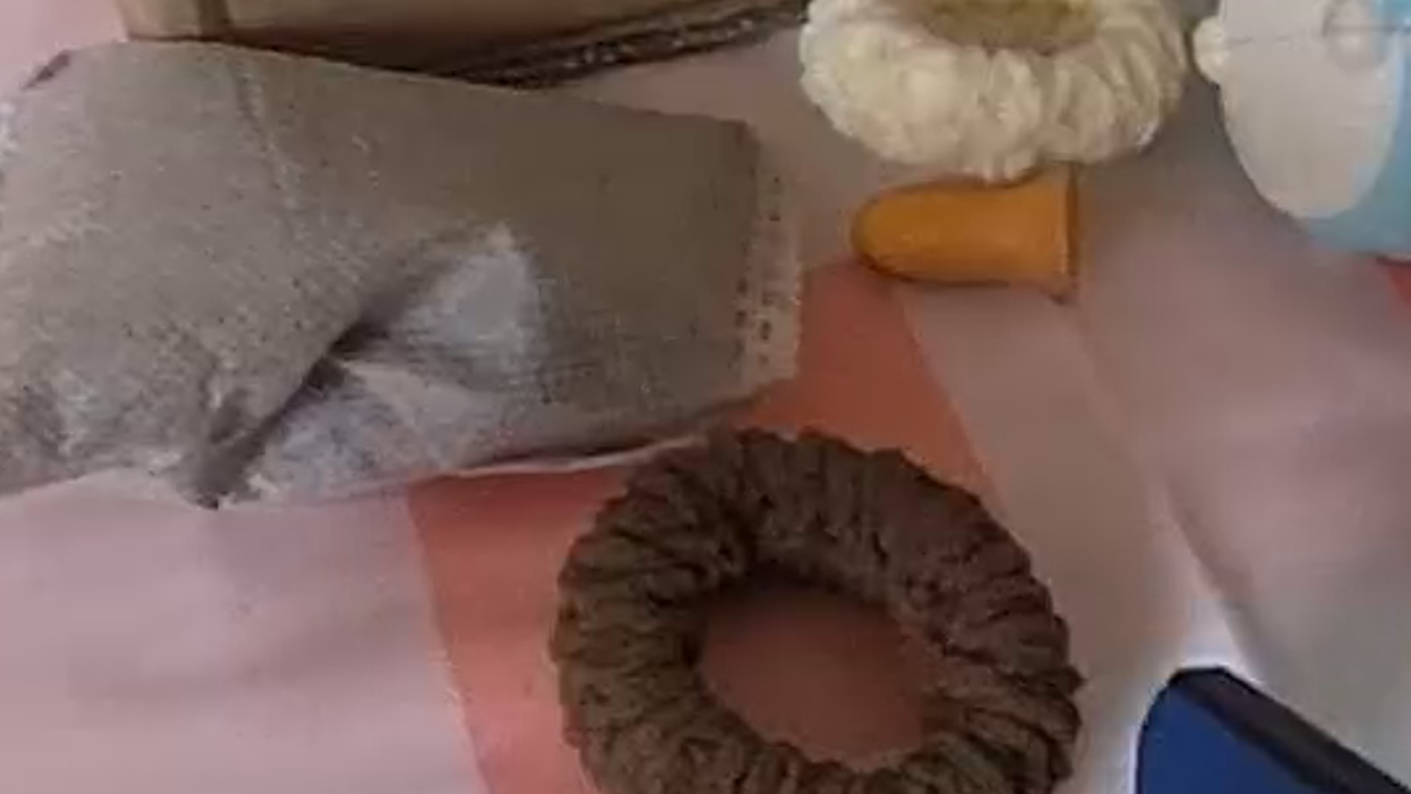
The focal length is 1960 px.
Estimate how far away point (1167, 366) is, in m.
0.192
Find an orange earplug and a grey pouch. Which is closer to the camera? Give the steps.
Orange earplug: at (973, 237), depth ~ 19.6 cm
Grey pouch: at (335, 290), depth ~ 17.4 cm
Compare the depths: 17.4 < 19.6
Closer: grey pouch
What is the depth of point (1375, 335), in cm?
19.3
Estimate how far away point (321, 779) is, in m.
0.169
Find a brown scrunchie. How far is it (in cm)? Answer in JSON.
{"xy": [815, 679], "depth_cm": 16.7}
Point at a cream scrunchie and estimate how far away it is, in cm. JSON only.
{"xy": [994, 48], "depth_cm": 19.3}
